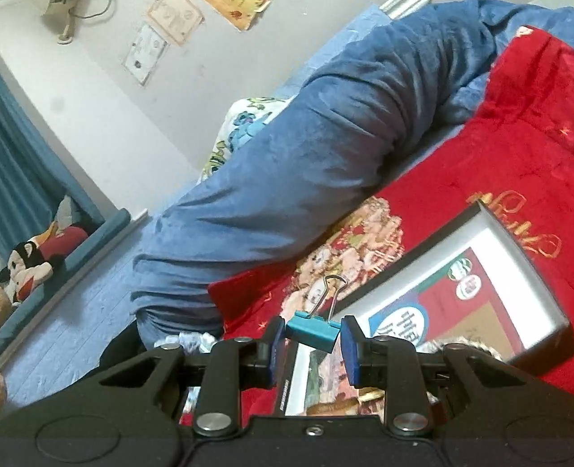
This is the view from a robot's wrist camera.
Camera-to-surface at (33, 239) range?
1.28 m
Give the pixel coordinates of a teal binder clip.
(313, 330)
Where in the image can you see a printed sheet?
(428, 306)
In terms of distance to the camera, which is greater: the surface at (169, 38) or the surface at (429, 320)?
the surface at (169, 38)
